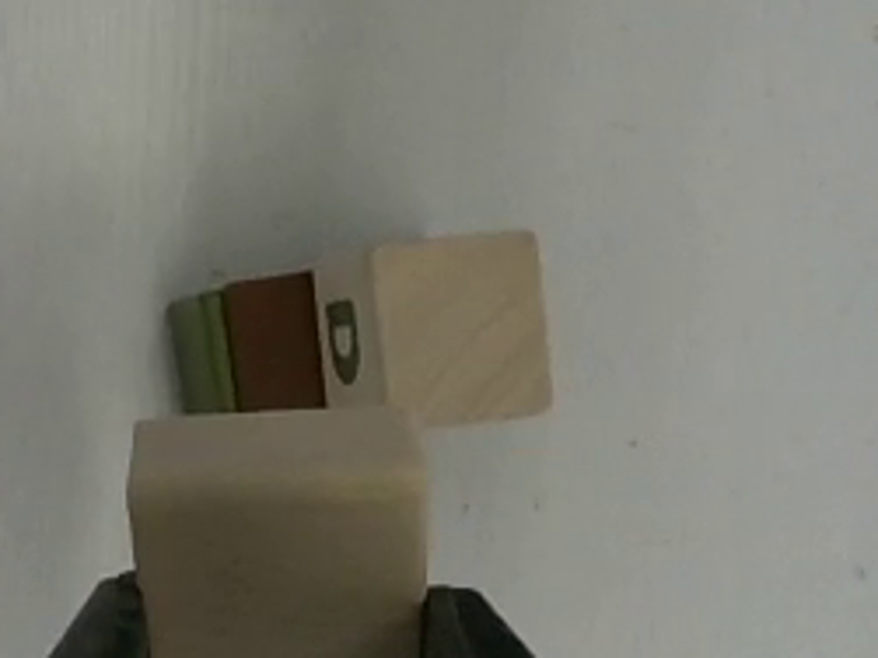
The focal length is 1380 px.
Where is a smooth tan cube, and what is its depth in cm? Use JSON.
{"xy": [274, 523], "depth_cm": 13.6}
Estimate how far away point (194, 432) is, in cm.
14.3
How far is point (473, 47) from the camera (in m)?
0.309
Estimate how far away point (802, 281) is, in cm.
33.5
